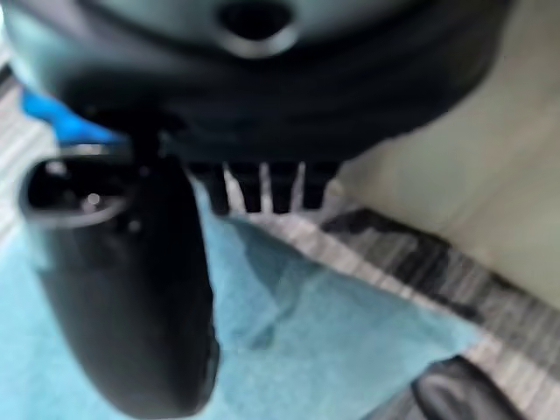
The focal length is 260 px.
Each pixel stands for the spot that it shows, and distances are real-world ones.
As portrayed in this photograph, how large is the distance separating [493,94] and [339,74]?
0.232ft

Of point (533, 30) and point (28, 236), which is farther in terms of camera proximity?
point (533, 30)

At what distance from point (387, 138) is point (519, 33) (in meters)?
0.045

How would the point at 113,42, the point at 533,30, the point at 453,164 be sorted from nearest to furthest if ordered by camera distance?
the point at 113,42 → the point at 533,30 → the point at 453,164

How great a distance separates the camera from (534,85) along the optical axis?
0.075 meters

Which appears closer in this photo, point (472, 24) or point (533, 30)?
point (472, 24)

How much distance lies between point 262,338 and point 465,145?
0.135 meters

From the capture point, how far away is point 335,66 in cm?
4.2

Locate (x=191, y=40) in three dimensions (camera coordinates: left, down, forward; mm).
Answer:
(13, -26, 39)

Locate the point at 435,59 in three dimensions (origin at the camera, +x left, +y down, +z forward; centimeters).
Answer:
(-2.7, -2.7, 4.5)

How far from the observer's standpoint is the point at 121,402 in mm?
62

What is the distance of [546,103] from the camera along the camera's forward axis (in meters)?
0.078

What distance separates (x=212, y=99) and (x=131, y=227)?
26mm

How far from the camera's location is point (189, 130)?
57mm

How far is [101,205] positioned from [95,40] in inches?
1.00

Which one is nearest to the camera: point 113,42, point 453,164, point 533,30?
point 113,42

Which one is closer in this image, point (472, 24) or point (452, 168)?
point (472, 24)

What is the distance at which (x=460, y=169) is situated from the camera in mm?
113

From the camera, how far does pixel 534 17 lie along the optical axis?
6.2 centimetres

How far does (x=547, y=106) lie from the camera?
0.078 metres

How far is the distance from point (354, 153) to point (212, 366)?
7.4 centimetres

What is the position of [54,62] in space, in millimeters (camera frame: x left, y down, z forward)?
(37, -26, 43)

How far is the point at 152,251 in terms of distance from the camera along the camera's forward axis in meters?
0.048
